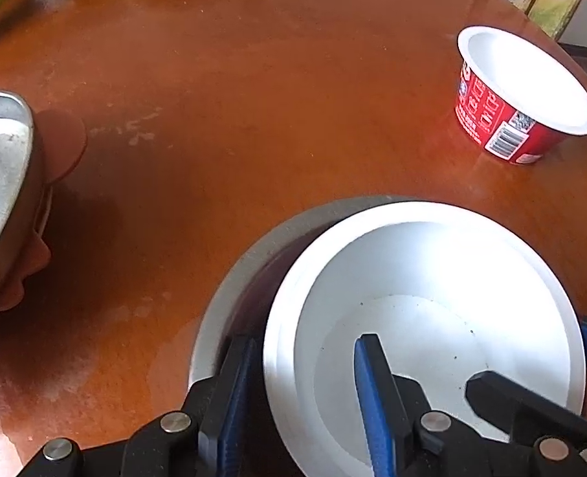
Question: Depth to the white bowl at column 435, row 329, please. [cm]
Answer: About 14.7 cm

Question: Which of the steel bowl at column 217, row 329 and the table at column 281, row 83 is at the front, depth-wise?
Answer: The steel bowl

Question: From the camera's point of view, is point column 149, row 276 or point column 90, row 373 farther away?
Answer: Point column 149, row 276

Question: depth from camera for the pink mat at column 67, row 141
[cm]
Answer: About 15.9 cm

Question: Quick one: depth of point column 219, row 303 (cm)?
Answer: About 12.4 cm

